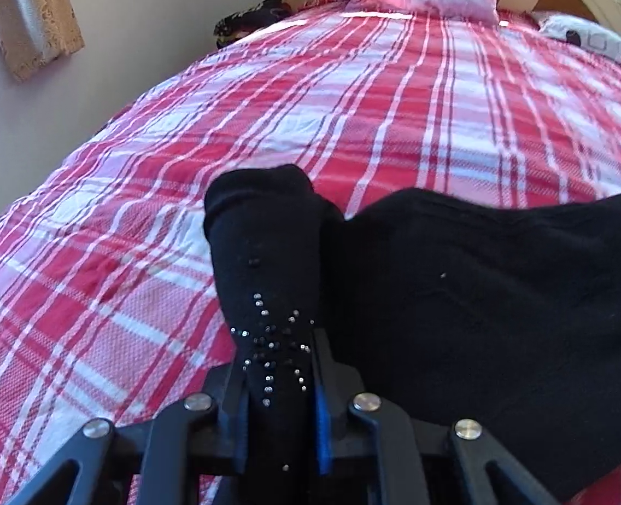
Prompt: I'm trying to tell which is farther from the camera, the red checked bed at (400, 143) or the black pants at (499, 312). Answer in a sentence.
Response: I think the red checked bed.

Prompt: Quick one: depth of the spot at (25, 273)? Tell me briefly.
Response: About 20 centimetres.

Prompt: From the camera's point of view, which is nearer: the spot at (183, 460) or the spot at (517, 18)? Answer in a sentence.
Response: The nearer one is the spot at (183, 460).

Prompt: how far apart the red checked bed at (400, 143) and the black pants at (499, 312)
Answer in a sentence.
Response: They're about 19 centimetres apart.

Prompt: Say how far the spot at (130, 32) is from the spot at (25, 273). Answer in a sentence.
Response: The distance is about 141 centimetres.

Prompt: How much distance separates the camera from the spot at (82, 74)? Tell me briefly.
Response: Approximately 93 centimetres.

